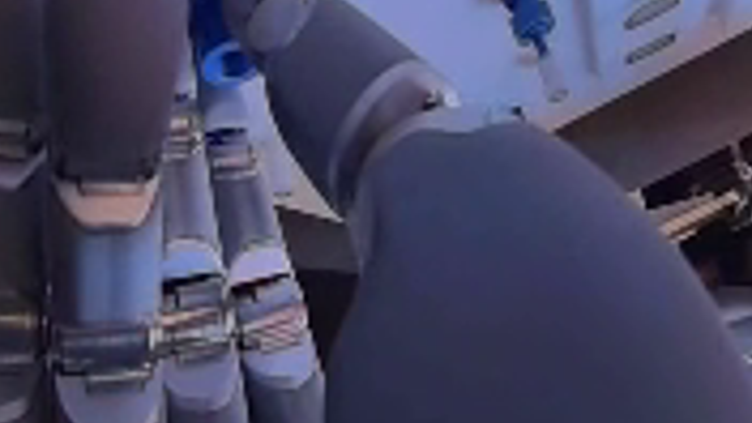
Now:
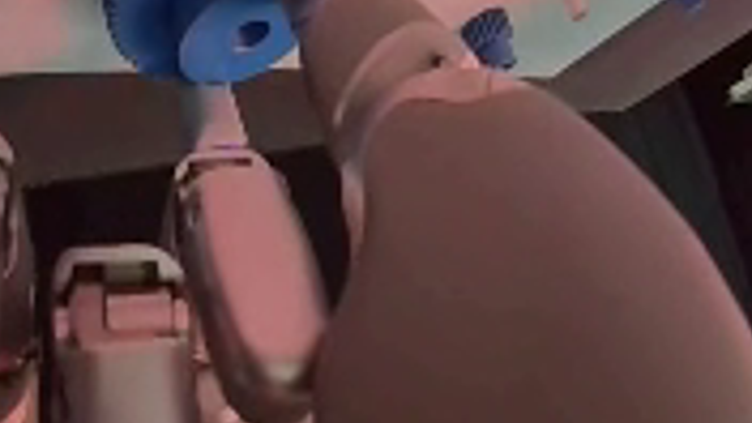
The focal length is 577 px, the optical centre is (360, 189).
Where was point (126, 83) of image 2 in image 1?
out of view
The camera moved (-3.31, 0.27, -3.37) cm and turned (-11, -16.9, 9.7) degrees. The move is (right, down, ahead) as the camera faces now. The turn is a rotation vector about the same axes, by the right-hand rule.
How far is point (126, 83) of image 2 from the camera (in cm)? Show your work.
Same point in image 1: out of view, so can't triangulate
Depth by eye ≈ 17.6 cm
